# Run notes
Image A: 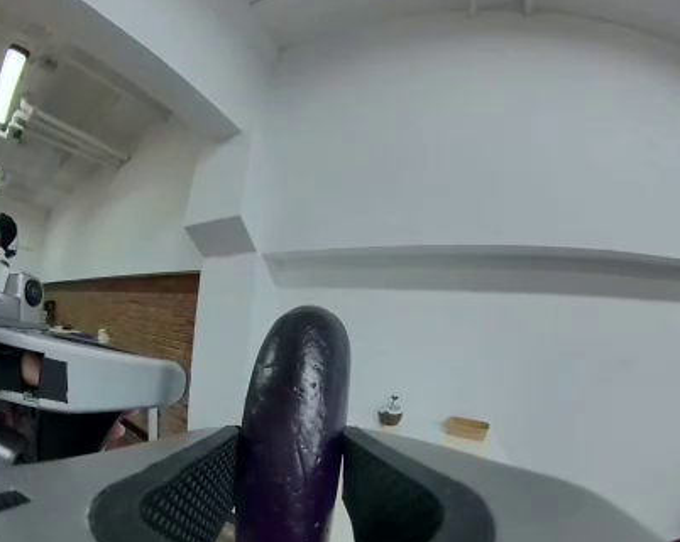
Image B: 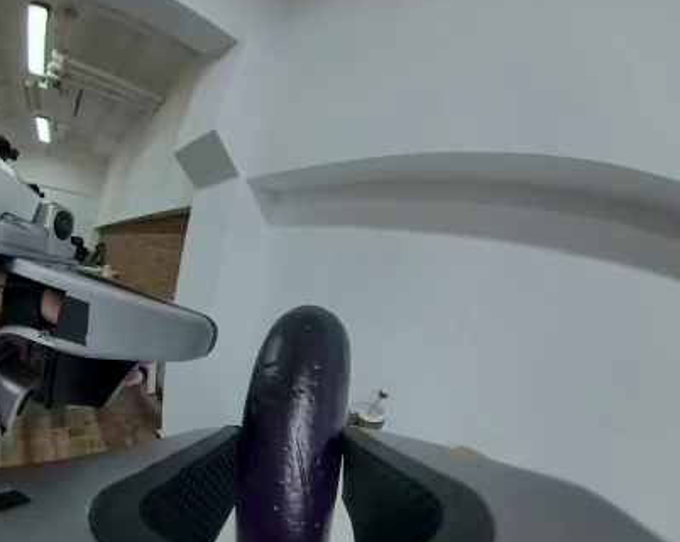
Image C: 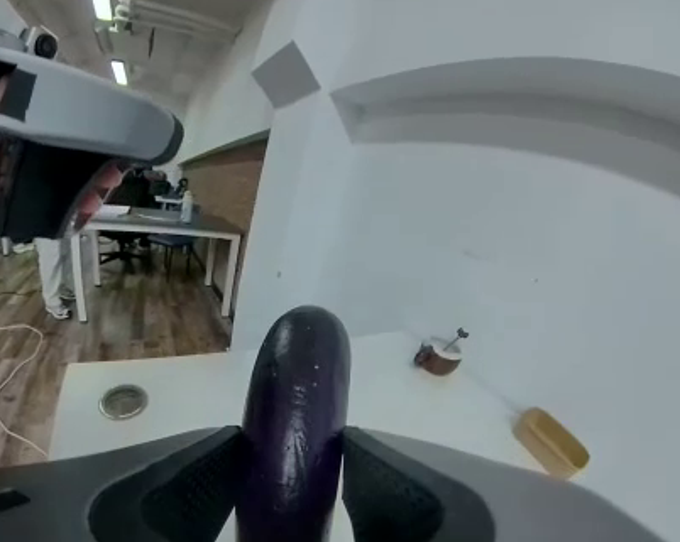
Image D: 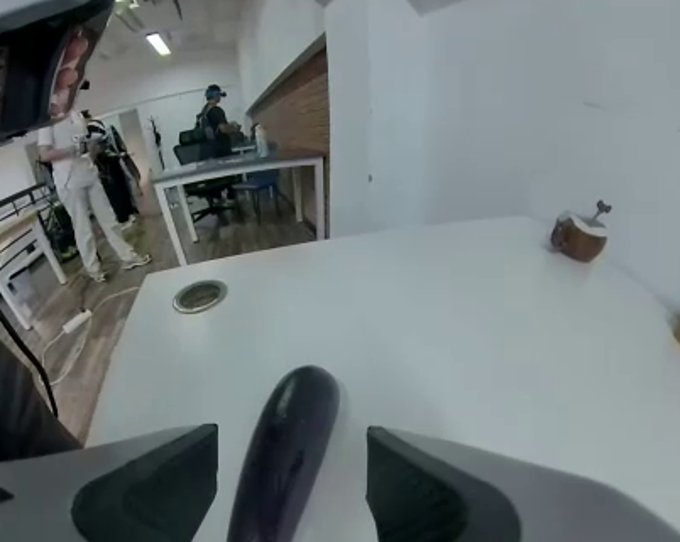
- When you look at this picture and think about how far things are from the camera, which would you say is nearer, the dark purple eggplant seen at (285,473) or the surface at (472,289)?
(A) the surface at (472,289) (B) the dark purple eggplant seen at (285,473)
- (B)
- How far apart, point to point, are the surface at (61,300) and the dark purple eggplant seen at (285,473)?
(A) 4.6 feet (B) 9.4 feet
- (B)
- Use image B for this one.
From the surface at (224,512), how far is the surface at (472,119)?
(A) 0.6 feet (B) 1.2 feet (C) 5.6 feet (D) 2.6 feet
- (D)
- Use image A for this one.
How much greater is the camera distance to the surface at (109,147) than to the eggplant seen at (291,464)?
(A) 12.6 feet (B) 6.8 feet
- (B)
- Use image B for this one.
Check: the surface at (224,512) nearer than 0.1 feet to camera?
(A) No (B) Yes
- (A)
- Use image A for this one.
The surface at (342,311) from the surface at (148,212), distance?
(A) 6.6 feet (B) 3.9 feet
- (A)
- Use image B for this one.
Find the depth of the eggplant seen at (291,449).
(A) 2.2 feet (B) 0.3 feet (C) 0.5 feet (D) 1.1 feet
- (B)
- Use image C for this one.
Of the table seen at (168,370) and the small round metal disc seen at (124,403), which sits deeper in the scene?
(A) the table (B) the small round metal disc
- (A)
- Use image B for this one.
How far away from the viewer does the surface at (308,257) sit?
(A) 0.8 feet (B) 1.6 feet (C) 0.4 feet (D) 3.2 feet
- (D)
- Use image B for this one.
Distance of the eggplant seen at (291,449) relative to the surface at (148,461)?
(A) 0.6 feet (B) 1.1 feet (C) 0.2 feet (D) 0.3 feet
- (C)
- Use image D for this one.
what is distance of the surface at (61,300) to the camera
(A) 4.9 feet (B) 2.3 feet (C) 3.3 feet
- (A)
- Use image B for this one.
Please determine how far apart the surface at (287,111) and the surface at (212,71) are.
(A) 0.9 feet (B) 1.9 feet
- (B)
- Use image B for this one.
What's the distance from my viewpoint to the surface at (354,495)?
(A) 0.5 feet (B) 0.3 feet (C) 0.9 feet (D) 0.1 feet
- (B)
